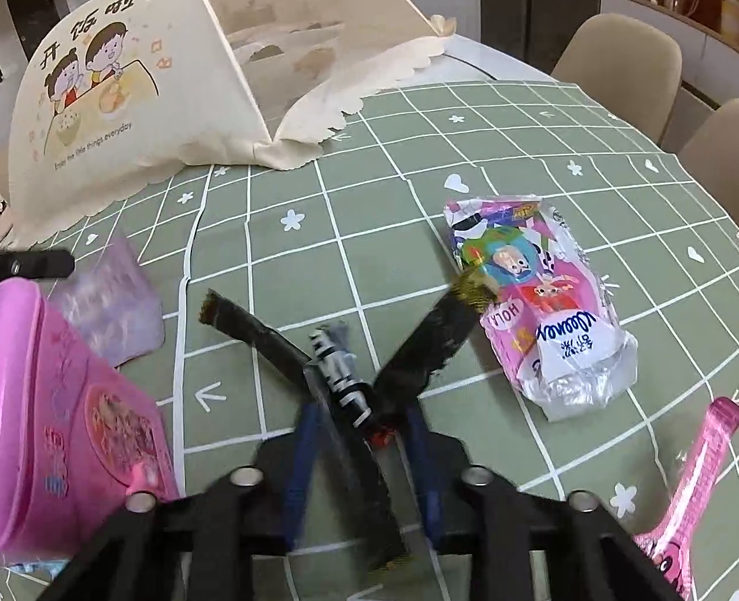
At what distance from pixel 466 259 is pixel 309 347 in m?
0.081

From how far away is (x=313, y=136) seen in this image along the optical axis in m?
0.249

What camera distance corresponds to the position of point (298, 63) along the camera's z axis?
0.288m

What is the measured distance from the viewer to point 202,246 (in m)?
0.201

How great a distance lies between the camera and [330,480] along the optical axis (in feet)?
0.383

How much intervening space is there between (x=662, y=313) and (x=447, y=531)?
0.546 feet

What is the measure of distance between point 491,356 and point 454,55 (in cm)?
47.4

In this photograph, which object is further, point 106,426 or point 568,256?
point 568,256

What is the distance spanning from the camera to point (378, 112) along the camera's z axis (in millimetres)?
290

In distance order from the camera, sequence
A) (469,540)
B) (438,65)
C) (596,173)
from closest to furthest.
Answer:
1. (469,540)
2. (596,173)
3. (438,65)

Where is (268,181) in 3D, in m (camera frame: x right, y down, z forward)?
(-0.071, -0.085, 0.236)

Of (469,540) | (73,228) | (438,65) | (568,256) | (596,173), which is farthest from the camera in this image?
(438,65)

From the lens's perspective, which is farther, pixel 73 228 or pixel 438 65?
pixel 438 65

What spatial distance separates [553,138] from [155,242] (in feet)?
1.038

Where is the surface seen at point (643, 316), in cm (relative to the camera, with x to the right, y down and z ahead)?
(14.0, 0.6, 14.3)

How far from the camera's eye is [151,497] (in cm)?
6.3

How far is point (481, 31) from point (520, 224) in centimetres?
191.6

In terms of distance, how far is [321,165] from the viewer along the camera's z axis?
0.241 metres

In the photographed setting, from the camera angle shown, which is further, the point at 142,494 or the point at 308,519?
the point at 308,519

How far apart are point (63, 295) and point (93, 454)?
0.650 feet

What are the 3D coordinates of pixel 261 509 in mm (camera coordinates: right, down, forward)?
(-24, 47, 68)

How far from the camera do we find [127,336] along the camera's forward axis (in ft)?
0.537

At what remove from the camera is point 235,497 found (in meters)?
0.067
